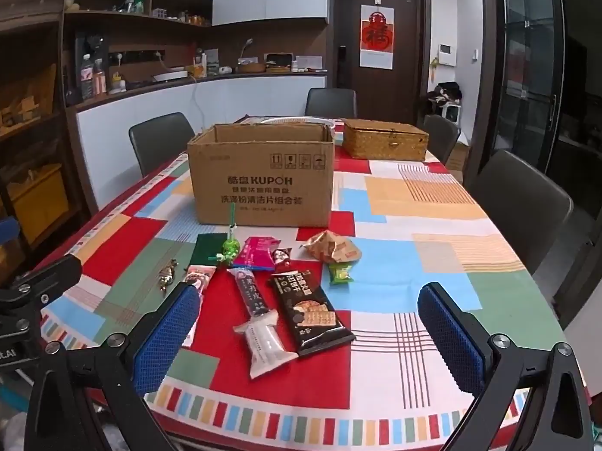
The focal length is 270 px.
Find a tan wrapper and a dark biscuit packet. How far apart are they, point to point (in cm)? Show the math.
Tan wrapper: pixel (327, 247), depth ≈ 35.7 cm
Dark biscuit packet: pixel (316, 326), depth ≈ 25.8 cm
Gap across the image ≈ 7.3 cm
Depth gap = 35.7 - 25.8 = 9.9 cm
Total distance = sqrt(gap across the image^2 + depth gap^2) = sqrt(7.3^2 + 9.9^2) = 12.3 cm
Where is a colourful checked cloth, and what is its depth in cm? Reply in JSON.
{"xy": [380, 400], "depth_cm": 19.3}
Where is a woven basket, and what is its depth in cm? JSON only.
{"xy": [366, 138], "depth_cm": 75.2}
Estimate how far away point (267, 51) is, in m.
2.19
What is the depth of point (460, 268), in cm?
35.5
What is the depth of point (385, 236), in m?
0.44
